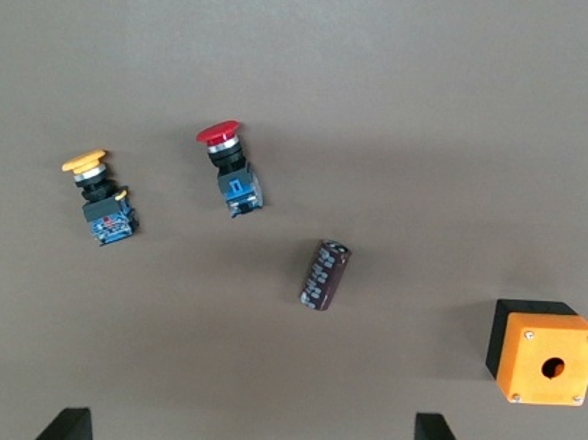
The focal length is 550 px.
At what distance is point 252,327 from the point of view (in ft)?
1.800

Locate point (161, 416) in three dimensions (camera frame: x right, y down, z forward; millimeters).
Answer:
(-140, 208, 577)

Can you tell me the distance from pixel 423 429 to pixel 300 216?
14.57 inches

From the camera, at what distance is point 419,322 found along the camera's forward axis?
550 mm

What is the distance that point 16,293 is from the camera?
53.5 centimetres

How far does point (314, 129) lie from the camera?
49.4 cm

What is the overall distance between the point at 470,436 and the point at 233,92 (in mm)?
437

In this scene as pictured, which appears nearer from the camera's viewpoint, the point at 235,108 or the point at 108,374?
the point at 235,108

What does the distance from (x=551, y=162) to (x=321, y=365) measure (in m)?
0.297

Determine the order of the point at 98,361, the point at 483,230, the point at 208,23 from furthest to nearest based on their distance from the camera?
the point at 98,361 → the point at 483,230 → the point at 208,23

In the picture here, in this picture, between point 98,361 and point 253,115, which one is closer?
point 253,115

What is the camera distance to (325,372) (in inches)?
22.23

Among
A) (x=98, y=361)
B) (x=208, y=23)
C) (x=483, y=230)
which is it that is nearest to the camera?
(x=208, y=23)

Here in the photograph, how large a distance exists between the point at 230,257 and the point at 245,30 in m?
0.207

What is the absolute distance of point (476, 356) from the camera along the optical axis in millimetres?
562

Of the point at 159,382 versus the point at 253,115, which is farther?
the point at 159,382

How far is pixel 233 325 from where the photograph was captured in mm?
548

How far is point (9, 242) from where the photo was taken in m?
0.520

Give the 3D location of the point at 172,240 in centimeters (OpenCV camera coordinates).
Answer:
(-11.5, 2.0, 52.2)

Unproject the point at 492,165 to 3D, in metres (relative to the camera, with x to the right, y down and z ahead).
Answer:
(0.182, -0.050, 0.505)

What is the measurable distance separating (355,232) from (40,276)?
12.11 inches

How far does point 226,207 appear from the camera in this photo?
1.685 ft

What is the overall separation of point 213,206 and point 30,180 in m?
0.169
